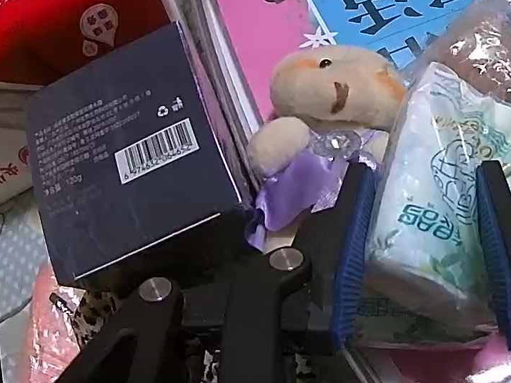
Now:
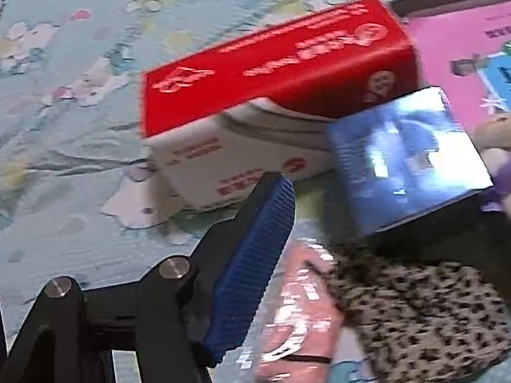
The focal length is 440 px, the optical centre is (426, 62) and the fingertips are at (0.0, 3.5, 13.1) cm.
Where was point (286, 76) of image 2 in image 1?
out of view
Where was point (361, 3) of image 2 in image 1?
out of view
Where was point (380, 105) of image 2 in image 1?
[100, 59]
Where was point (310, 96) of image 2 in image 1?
[1, 56]
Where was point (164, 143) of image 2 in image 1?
out of view
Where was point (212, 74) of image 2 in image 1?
out of view
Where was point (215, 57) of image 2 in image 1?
out of view
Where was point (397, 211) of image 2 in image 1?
[88, 249]
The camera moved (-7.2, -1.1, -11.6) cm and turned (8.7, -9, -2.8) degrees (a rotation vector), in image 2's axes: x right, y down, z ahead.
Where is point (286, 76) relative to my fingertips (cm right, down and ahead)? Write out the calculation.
Same point in image 1: out of view, so can't triangulate
Estimated depth: about 24.6 cm
Right of the camera: about -8.1 cm
Down from the camera: about 0.8 cm
Offset = (right, down, depth) - fingertips = (-8.1, 0.8, 24.6) - (0.0, 3.5, 13.1) = (-8.1, -2.7, 11.5) cm
Between the fingers? no
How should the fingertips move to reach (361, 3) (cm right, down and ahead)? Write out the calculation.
Same point in image 1: out of view, so can't triangulate
Estimated depth: about 29.8 cm
Right of the camera = (x - centre x) * depth / focal length = (361 - 426) * 29.8 / 440 = -4.4 cm
Down from the camera = (y - centre y) * depth / focal length = (3 - 62) * 29.8 / 440 = -4.0 cm
Offset = (right, down, depth) - fingertips = (-4.4, -4.0, 29.8) - (0.0, 3.5, 13.1) = (-4.4, -7.5, 16.7) cm
Between the fingers? no
